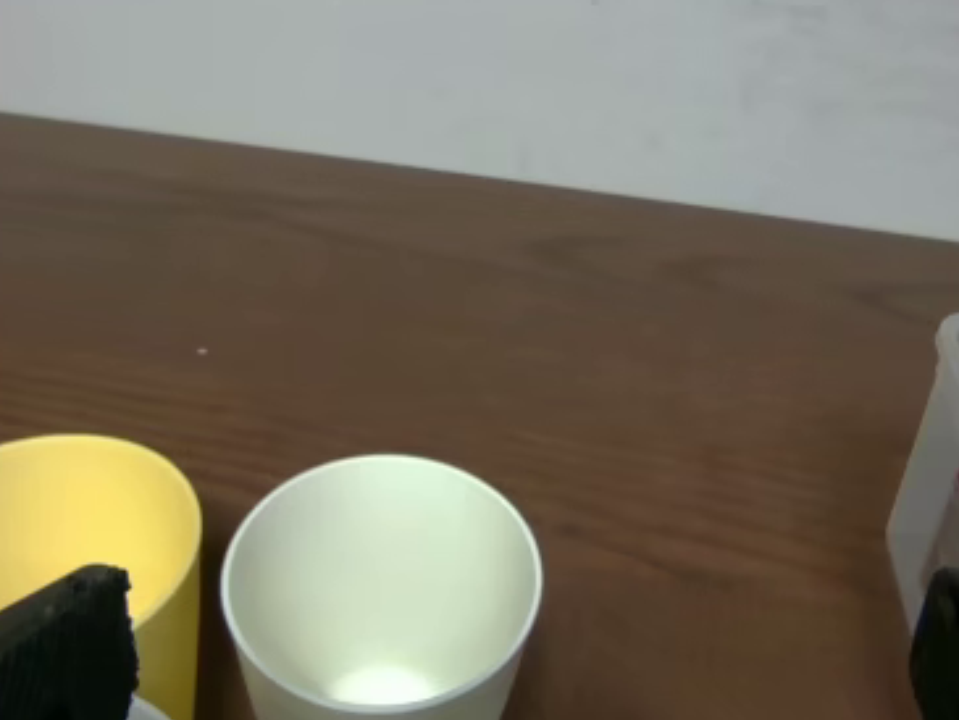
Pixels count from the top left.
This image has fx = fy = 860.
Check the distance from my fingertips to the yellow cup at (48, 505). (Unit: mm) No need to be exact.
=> It measures 192 mm.
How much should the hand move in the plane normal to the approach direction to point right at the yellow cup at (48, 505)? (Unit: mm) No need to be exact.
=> The gripper should go 129 mm left and 81 mm down.
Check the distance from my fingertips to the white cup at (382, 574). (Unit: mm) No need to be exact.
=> It measures 165 mm.
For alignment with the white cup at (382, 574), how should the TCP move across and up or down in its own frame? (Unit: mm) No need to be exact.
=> Aligning the claw with the white cup at (382, 574) in the gripper's own frame takes 38 mm left and 107 mm down.
